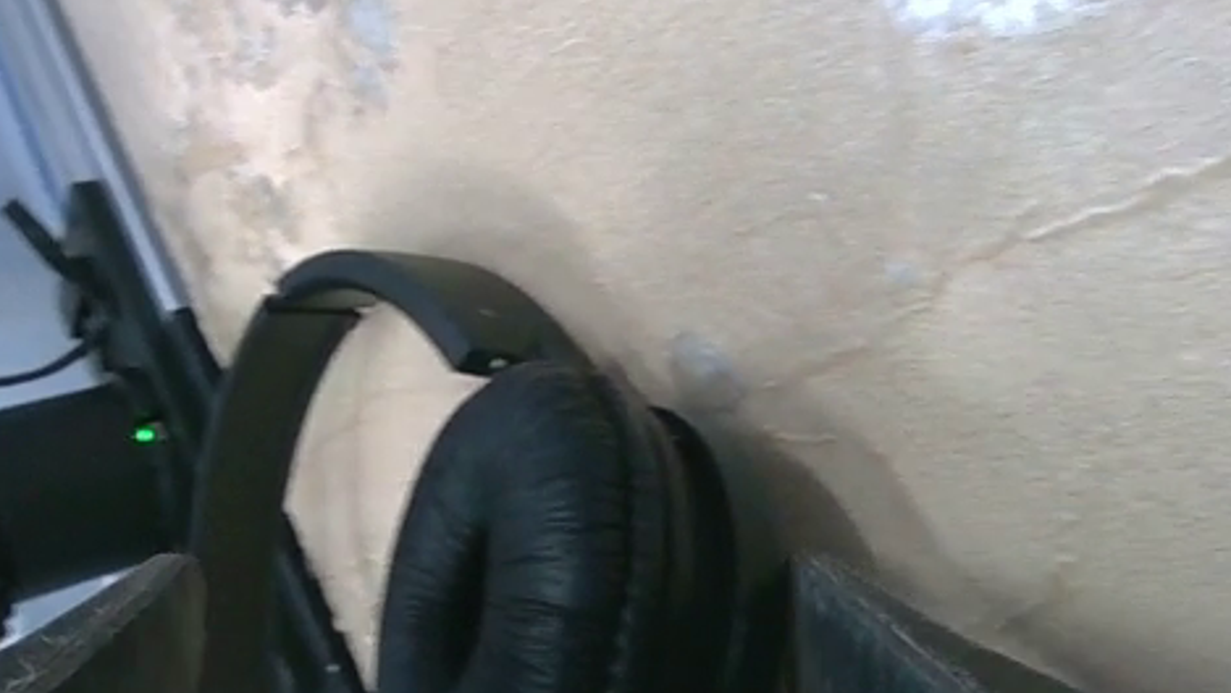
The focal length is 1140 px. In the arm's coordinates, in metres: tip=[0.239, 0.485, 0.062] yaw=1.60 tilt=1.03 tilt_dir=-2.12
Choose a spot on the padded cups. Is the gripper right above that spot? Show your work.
Padded cups: at (563, 594)
Spot straight below the gripper: (514, 561)
Offset right in the picture ≈ 0.010 m
Offset up in the picture ≈ 0.000 m
Picture right, in the arm's axes = (cos(yaw), sin(yaw)) = (cos(1.60), sin(1.60)) = (-0.029, 1.000)
Picture up, in the arm's axes = (-sin(yaw), cos(yaw)) = (-1.000, -0.029)
Move = offset right × picture right + offset up × picture up = 0.010 × (-0.029, 1.000) + 0.000 × (-1.000, -0.029) = (0.000, 0.010) m
Goal = tip + move = (0.239, 0.485) + (0.000, 0.010) = (0.239, 0.495) m
Length of the move = √(0.000² + 0.010²) = 0.010 m
Lined up (within 0.02 m)? 0.010 < 0.02, so yes
